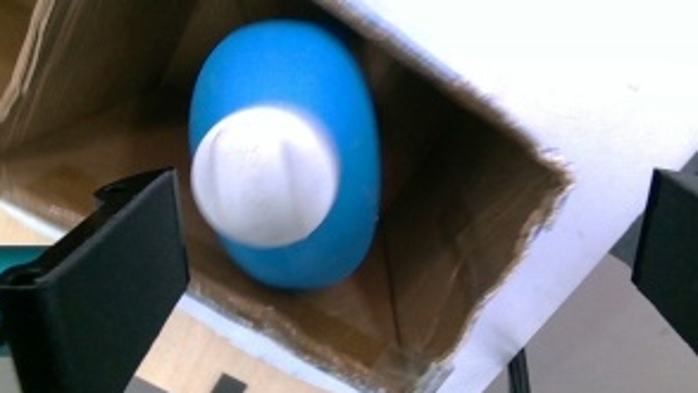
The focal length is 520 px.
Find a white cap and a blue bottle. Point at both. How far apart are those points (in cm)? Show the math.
White cap: pixel (265, 160), depth: about 10.9 cm
Blue bottle: pixel (282, 115), depth: about 11.0 cm
Offset across the image: about 1.0 cm
Depth offset = 11.0 - 10.9 = 0.1 cm
Straight-line distance = sqrt(offset across the image^2 + depth offset^2) = sqrt(1.0^2 + 0.1^2) = 1.0 cm
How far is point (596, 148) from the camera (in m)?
0.32
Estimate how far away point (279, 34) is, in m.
0.14
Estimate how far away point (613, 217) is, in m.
0.33
